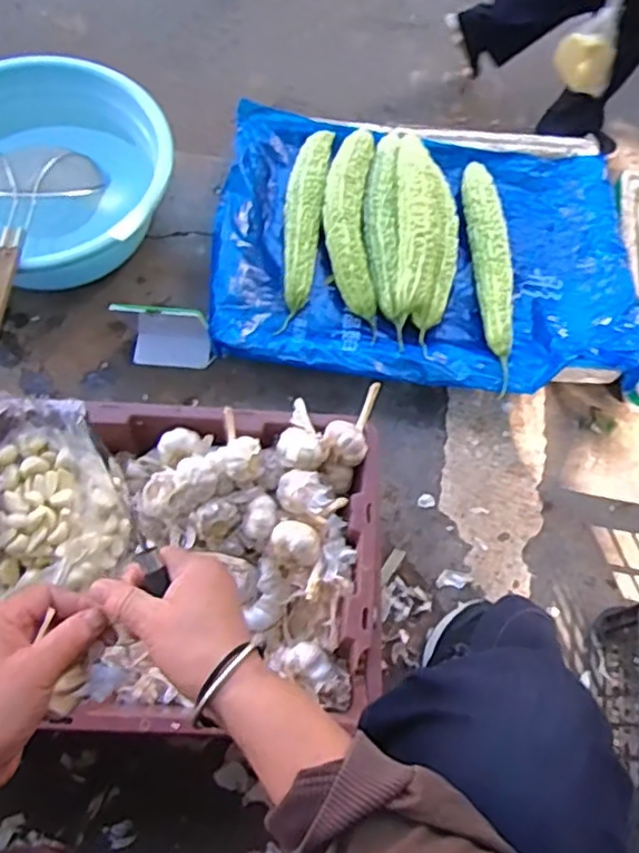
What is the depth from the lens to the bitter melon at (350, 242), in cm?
102.6
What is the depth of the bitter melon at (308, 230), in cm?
102.6
